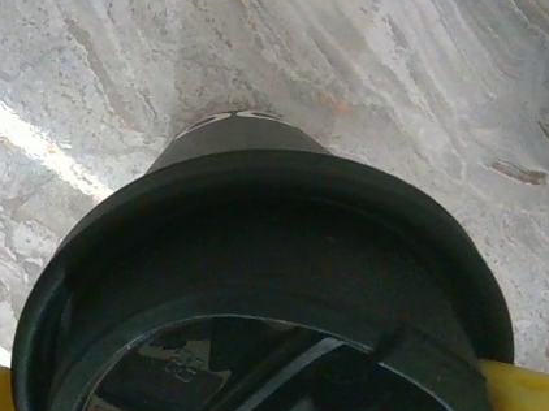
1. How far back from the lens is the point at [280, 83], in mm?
Approximately 189 mm.
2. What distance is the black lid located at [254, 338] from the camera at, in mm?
Its depth is about 80 mm.
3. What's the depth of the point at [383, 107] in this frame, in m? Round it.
The point at [383, 107] sits about 0.20 m away.
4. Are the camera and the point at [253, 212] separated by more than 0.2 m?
No
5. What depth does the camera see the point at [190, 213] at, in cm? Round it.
Depth: 8 cm.
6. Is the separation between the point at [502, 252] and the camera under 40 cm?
Yes
